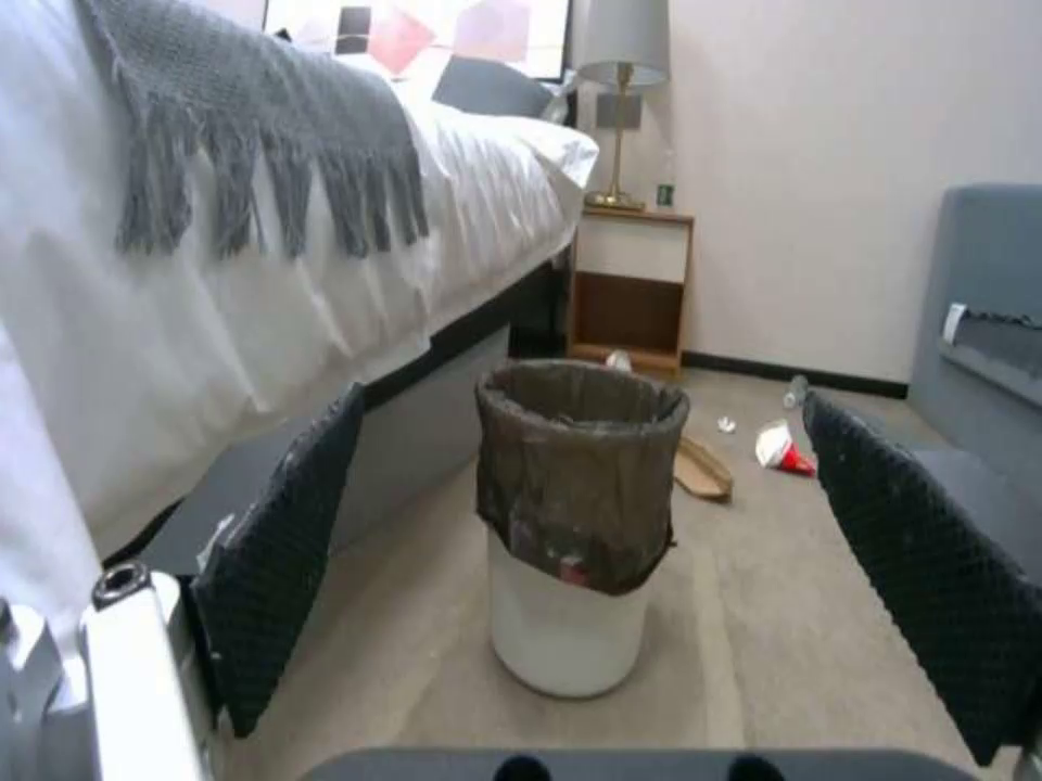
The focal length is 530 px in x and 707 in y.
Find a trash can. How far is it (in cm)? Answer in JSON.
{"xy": [581, 437], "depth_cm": 51.4}
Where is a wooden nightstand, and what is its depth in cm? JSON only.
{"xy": [631, 261], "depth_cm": 167.8}
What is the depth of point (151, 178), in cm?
36.0
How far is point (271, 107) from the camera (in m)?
0.48
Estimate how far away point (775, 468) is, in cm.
123.6
